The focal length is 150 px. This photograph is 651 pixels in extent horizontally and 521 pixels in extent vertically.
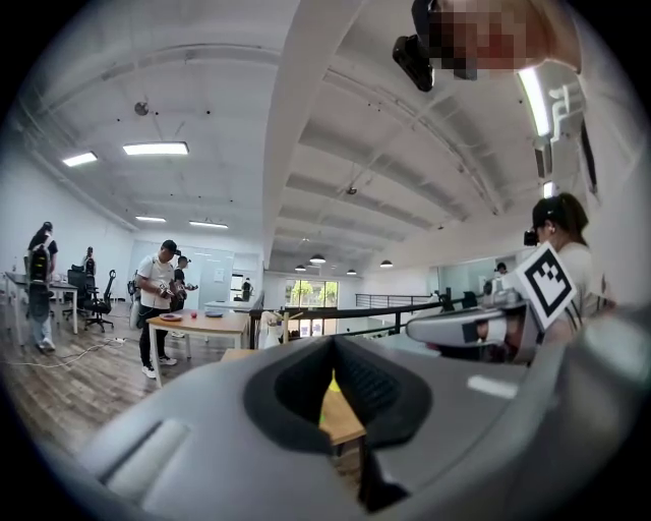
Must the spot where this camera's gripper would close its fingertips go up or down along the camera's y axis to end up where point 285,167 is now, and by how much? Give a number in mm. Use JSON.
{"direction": "up", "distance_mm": 819}

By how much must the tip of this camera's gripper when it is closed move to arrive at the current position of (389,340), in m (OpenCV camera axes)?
(0.537, 0.694, 1.165)

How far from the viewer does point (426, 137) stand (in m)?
1.761

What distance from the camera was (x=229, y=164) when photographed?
2650mm

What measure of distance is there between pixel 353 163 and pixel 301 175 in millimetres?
1227

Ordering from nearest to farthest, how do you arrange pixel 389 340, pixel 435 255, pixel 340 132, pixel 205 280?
pixel 389 340 → pixel 340 132 → pixel 205 280 → pixel 435 255

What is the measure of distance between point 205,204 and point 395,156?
17.824 feet

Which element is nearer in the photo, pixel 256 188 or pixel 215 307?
pixel 215 307

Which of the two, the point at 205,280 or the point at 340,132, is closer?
the point at 340,132

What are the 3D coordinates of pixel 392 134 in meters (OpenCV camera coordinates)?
(1.035, -2.097, 2.043)

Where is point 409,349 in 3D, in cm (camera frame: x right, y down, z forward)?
(61.5, 69.9, 101.5)

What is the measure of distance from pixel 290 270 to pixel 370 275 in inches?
151.87

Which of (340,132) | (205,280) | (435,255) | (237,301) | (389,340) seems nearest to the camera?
(389,340)

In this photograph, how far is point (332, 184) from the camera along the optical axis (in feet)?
11.939

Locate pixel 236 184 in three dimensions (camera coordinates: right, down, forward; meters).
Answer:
(-2.408, -1.936, 3.353)

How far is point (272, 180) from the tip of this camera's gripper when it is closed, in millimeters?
1507

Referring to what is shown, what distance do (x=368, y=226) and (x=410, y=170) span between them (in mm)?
3107

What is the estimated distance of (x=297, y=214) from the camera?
16.017ft

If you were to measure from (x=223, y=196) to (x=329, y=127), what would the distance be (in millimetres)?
3634

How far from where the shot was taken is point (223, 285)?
4560 millimetres

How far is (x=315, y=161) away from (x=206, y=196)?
3.532m

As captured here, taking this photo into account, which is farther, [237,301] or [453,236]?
[453,236]

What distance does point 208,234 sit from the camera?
4514 mm

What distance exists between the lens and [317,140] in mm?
2215

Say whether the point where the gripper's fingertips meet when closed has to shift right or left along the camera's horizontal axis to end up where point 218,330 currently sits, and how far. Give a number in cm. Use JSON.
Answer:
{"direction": "left", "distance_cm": 105.4}

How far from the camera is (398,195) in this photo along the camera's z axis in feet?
12.778

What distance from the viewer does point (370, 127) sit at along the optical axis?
1974mm
